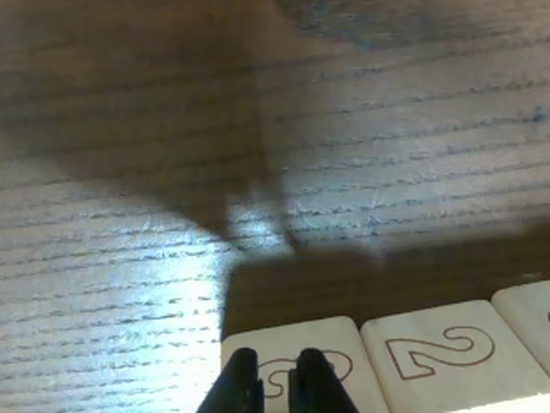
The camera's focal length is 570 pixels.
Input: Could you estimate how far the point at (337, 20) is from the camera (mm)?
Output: 101 millimetres
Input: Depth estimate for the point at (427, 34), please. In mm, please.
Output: 103 millimetres
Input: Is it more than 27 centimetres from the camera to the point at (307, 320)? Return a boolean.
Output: False
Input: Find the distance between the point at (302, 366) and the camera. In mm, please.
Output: 87 millimetres
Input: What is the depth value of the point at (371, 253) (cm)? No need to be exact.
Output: 12 centimetres
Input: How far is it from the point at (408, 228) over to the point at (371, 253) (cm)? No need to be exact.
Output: 1 centimetre
